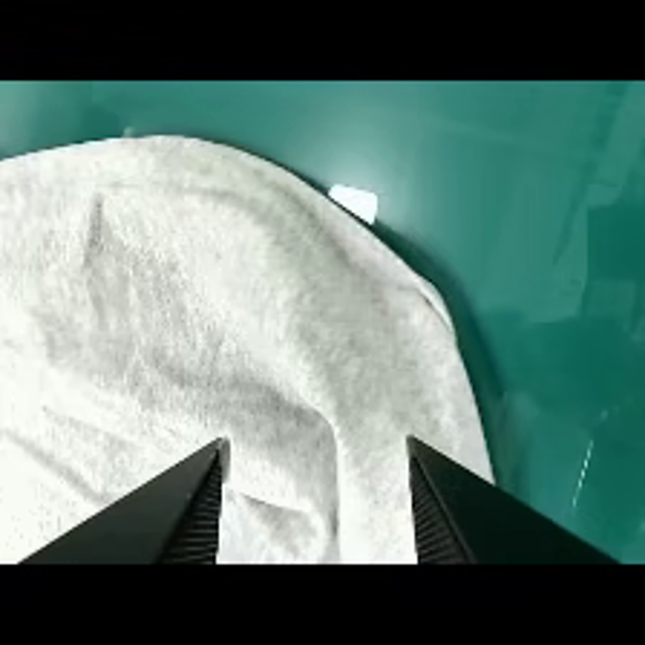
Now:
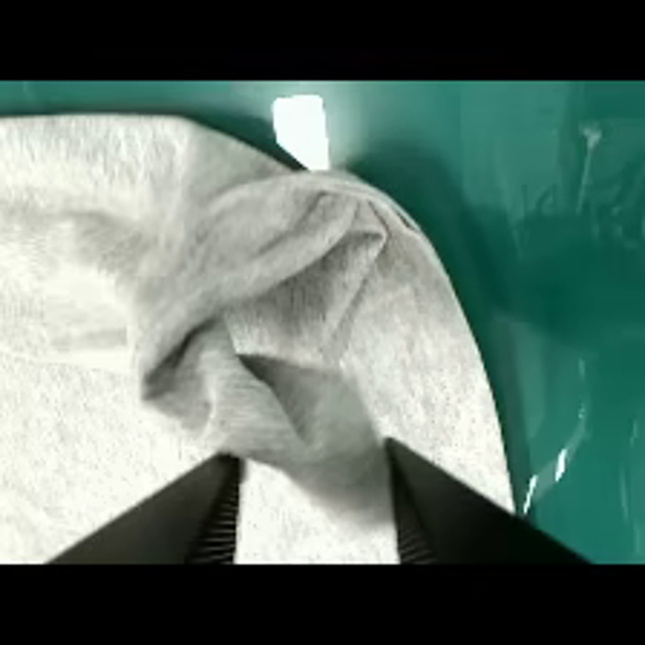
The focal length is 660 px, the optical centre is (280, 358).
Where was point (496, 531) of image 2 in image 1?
on the gripper
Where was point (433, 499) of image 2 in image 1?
on the gripper
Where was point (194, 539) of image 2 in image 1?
on the gripper
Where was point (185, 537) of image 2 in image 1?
on the gripper
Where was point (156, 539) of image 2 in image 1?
on the gripper
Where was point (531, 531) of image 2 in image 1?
on the gripper
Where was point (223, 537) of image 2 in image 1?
on the gripper
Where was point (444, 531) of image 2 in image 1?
on the gripper
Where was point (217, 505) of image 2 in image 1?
on the gripper
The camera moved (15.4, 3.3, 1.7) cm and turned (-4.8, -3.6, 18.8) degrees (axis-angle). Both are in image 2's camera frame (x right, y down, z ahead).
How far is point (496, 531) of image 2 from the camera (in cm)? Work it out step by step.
Match in image 1: it moves with the camera, so can't triangulate
Depth by eye ≈ 11.3 cm
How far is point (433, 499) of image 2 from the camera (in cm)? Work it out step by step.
Match in image 1: it moves with the camera, so can't triangulate
Depth by eye ≈ 12.7 cm
